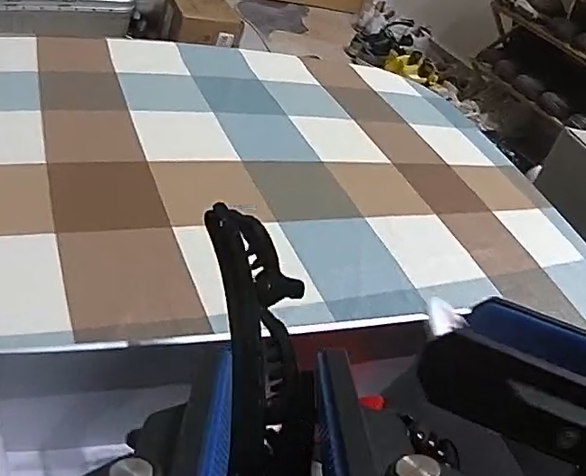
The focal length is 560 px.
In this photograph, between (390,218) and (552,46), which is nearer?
(390,218)

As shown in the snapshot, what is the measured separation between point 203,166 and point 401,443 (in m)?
0.279

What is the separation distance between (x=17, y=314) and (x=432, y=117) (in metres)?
0.435

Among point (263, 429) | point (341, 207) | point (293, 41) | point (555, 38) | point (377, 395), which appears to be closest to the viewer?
point (263, 429)

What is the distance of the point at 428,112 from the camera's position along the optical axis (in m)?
0.541

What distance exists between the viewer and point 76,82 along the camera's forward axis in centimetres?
38.5

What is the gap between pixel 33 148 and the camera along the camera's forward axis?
0.310 metres

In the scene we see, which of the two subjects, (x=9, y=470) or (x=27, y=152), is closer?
(x=9, y=470)

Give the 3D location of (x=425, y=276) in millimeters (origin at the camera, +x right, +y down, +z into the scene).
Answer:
(80, 23, 330)

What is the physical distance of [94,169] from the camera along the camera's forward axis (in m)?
0.313

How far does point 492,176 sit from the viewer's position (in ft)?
1.556

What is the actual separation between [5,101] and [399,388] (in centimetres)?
30.9

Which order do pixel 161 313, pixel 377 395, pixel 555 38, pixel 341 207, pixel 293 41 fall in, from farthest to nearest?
pixel 293 41 > pixel 555 38 > pixel 341 207 > pixel 161 313 > pixel 377 395

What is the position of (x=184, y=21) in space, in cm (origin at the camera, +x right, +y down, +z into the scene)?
(-27.3, -54.7, 131.6)

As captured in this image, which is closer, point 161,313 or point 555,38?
point 161,313

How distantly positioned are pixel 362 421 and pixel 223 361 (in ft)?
0.108

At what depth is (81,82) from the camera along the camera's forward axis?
0.387 meters

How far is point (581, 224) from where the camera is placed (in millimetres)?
493

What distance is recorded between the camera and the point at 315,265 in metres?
0.307

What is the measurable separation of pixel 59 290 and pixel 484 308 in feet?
0.595

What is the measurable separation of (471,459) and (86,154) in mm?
270

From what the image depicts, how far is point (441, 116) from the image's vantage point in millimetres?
547

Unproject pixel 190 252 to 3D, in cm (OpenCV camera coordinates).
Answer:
(-5.3, 0.8, 28.5)
